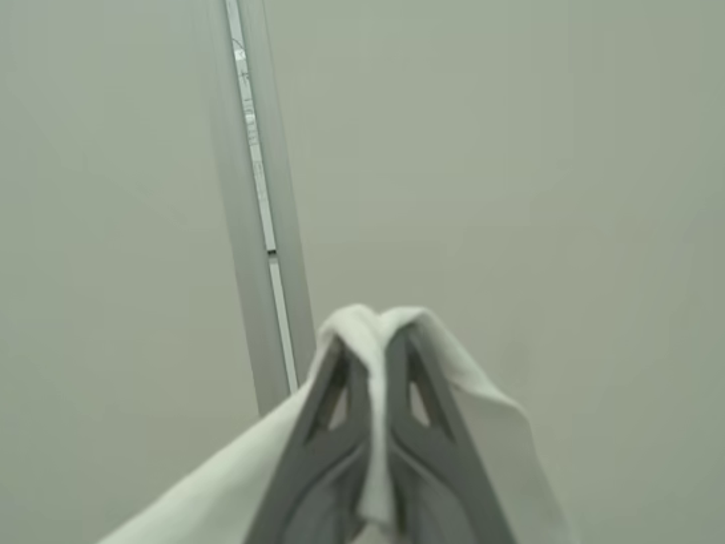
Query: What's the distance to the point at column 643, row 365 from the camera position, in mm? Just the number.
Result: 664
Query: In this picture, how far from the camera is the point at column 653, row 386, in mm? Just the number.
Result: 663
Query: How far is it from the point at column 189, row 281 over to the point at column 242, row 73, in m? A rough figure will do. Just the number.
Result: 0.23
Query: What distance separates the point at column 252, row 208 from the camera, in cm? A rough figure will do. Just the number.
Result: 71
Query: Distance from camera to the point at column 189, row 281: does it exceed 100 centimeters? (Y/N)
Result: N
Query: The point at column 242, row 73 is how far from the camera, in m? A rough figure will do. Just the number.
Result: 0.72
